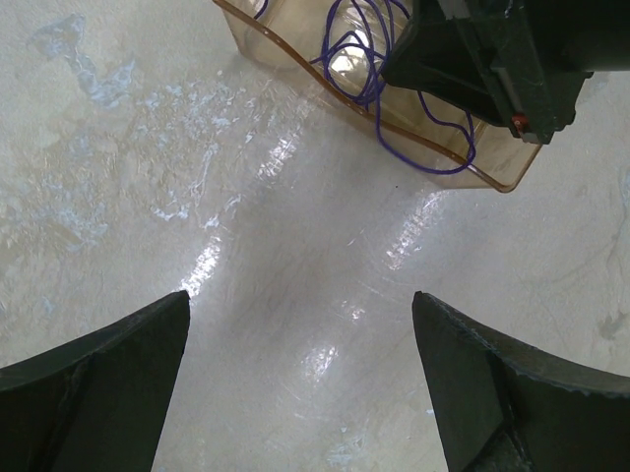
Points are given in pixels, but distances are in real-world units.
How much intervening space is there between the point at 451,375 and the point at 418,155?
15.8 centimetres

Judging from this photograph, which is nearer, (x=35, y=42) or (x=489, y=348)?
(x=489, y=348)

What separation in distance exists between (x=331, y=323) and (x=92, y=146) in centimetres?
17.6

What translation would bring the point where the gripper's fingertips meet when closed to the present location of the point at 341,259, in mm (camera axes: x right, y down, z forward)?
(20, -12, 89)

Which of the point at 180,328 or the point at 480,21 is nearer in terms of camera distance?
the point at 480,21

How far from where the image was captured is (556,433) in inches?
2.42

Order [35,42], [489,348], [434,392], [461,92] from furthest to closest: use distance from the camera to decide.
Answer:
[35,42]
[461,92]
[434,392]
[489,348]

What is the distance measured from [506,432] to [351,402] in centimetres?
18.1

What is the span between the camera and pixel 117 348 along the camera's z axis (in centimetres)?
9.4

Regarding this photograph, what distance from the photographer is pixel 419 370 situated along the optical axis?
24.7 centimetres

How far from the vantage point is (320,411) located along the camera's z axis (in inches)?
9.61

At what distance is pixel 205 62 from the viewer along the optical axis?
222 mm

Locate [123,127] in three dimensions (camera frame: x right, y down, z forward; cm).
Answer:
(-11.5, -6.5, 22.1)

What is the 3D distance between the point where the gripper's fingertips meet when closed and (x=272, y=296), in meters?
0.091

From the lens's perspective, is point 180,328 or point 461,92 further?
point 461,92

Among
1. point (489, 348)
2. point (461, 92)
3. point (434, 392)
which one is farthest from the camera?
point (461, 92)

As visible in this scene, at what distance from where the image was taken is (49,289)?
22.5cm

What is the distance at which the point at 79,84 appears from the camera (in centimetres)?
21.7

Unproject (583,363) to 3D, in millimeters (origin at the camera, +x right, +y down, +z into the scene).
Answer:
(177, 84, 256)

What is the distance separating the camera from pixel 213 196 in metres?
0.228

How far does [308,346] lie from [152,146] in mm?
153

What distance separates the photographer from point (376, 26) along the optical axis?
22.8 cm

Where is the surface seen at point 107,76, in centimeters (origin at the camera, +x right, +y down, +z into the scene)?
(-12.3, -9.4, 21.8)

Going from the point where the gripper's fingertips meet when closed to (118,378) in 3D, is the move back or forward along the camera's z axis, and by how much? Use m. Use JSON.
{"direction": "back", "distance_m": 0.053}

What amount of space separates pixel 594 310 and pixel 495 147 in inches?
5.09

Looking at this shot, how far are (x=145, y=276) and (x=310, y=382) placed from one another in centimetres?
12.0

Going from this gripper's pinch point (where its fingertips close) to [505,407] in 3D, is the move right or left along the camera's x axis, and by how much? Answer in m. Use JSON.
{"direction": "right", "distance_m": 0.046}
